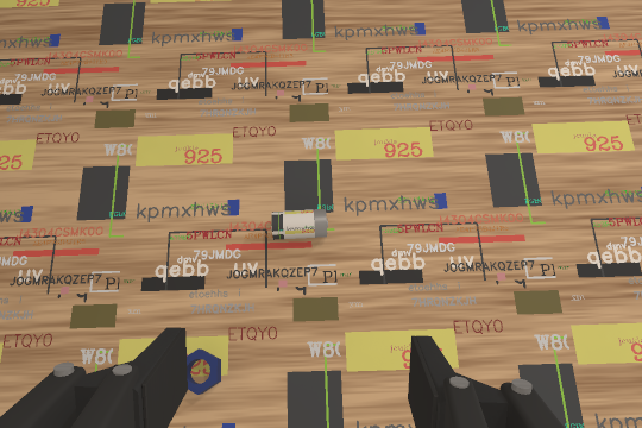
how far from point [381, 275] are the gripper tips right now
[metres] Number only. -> 0.301
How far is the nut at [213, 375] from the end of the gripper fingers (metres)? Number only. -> 0.276
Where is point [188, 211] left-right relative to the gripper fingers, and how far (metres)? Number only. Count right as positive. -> -0.128
